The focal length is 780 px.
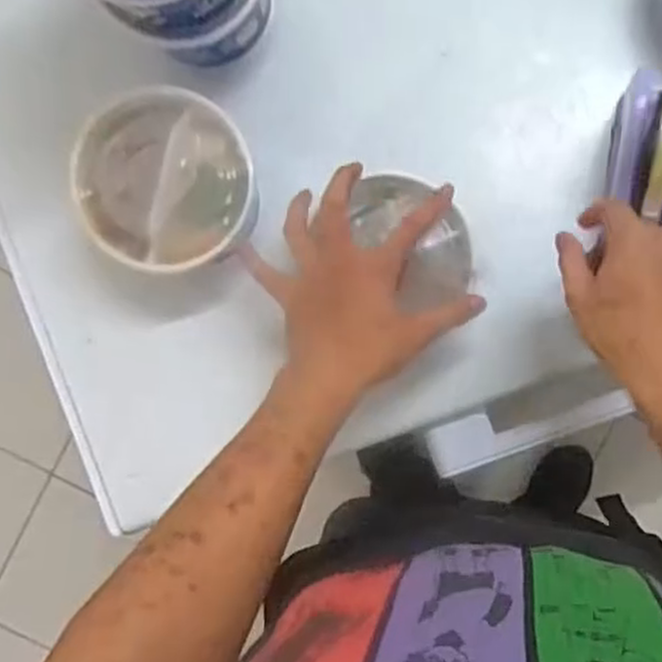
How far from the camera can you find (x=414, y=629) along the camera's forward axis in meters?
0.305

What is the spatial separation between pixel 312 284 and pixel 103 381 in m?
0.220

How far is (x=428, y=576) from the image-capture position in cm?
36.2

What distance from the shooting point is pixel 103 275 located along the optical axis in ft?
2.160

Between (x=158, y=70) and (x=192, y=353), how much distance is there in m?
0.223

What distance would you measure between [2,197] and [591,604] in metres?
0.567

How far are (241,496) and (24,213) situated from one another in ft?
1.171

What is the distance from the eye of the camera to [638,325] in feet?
1.440

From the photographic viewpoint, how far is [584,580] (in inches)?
13.78

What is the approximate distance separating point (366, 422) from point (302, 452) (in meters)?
0.158

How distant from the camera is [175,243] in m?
0.606

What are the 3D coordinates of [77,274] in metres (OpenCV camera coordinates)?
(-0.189, -0.039, 0.662)

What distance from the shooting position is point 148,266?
0.602 metres

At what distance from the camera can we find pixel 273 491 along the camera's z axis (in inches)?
17.79

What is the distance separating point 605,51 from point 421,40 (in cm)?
15.0

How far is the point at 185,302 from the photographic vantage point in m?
0.658

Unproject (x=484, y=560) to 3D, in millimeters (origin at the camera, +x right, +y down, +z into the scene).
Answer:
(78, 117, 376)

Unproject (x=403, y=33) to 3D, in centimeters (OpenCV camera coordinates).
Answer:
(6.5, -23.9, 66.7)
